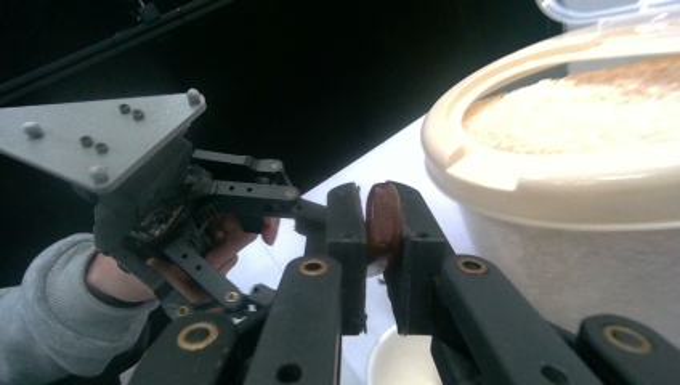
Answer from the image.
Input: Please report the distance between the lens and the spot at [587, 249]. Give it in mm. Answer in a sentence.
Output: In camera coordinates, the spot at [587, 249] has a depth of 154 mm.
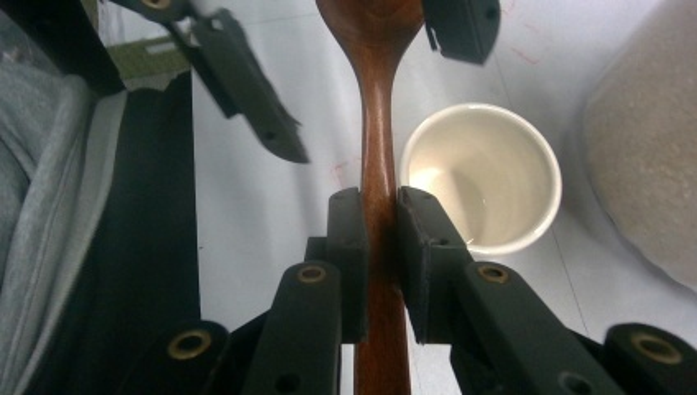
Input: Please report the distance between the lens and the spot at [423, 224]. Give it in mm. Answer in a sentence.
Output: In camera coordinates, the spot at [423, 224] has a depth of 79 mm.
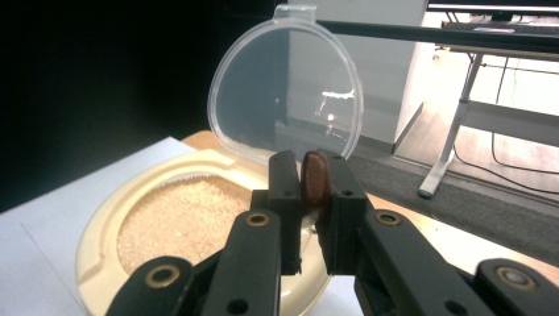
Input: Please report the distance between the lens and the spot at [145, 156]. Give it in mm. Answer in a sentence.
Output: In camera coordinates, the spot at [145, 156] has a depth of 573 mm.
